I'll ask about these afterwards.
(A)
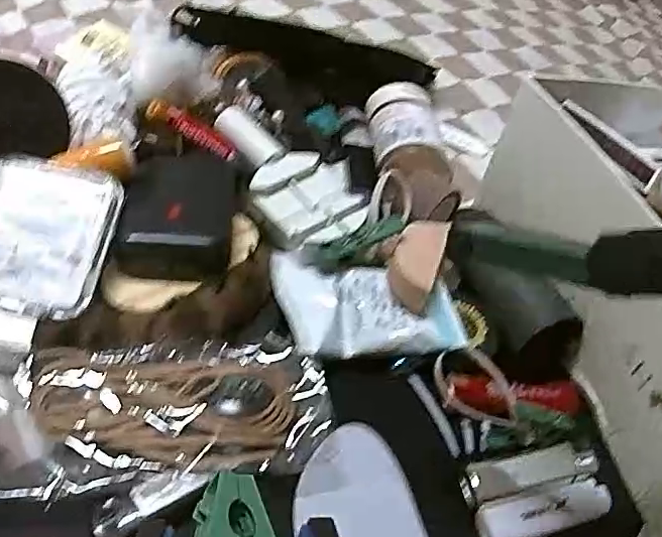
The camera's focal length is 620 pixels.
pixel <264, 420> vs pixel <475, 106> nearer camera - Pixel <264, 420>
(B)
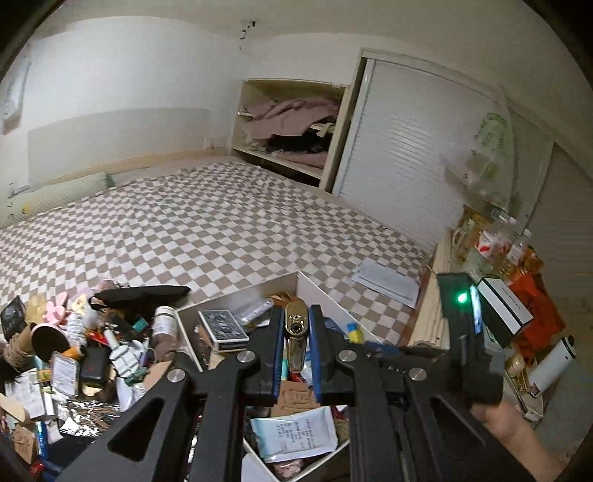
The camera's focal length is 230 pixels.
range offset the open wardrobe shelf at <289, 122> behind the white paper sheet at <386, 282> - 0.486 metres
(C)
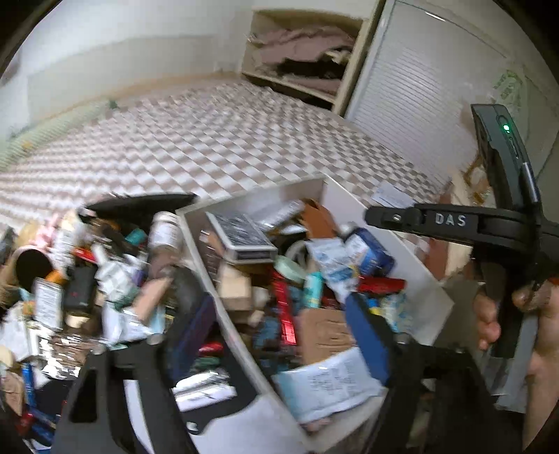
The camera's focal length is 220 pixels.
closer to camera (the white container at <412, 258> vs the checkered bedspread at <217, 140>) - The white container
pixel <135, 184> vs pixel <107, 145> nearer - Pixel <135, 184>
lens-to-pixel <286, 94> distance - 1.107 metres
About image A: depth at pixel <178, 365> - 0.267 metres
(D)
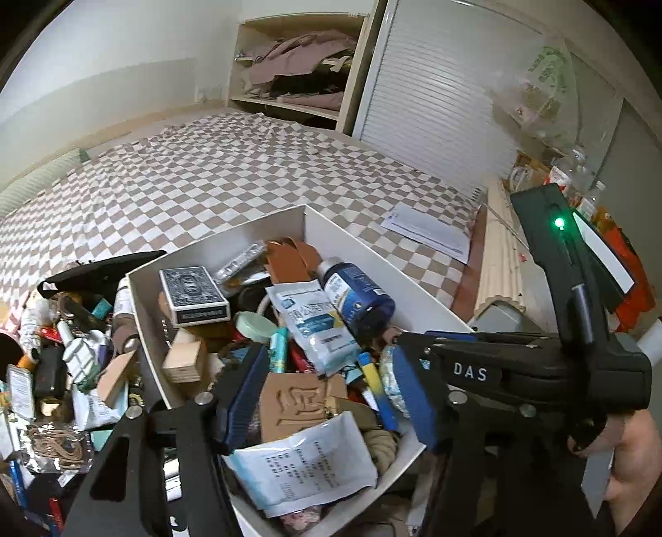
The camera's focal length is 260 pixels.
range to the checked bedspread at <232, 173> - 0.630 metres
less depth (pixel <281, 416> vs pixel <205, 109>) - Pixel <281, 416>
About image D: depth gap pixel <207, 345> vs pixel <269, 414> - 0.063 metres
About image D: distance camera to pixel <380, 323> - 0.254 metres
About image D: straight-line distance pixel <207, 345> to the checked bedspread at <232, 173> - 0.563 metres
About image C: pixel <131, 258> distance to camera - 0.292 metres
